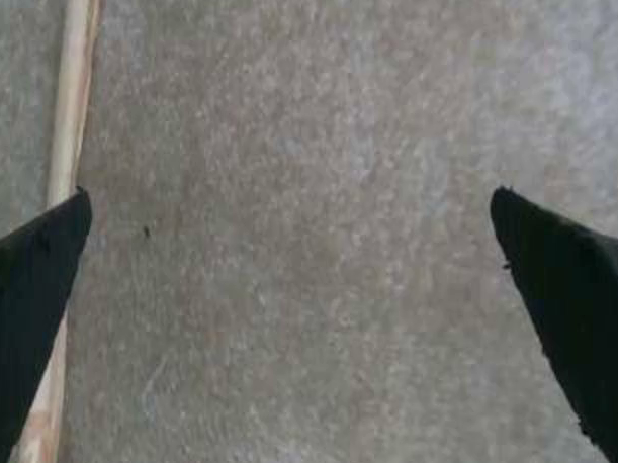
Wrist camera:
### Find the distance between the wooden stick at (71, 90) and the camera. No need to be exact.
approximately 10 inches

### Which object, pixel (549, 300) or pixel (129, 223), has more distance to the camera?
pixel (129, 223)

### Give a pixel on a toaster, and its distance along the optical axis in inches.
not in view

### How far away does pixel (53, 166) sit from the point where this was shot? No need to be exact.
approximately 10 inches

